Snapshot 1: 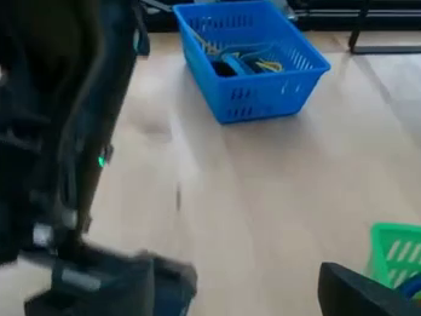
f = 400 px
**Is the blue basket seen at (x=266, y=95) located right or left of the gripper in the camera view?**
right

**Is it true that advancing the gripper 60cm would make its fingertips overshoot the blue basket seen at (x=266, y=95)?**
yep

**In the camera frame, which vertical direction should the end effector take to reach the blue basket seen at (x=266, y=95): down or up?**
up

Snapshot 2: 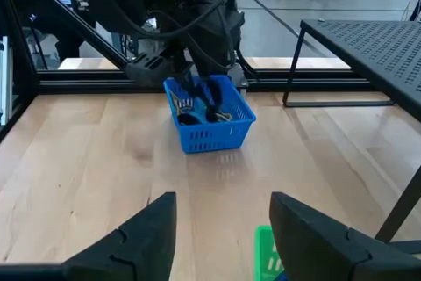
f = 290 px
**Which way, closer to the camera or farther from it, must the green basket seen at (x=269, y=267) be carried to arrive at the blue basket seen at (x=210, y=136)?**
farther

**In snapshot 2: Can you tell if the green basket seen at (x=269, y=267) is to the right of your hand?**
yep

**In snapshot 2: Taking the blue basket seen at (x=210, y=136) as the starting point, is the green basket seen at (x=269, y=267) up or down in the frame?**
down

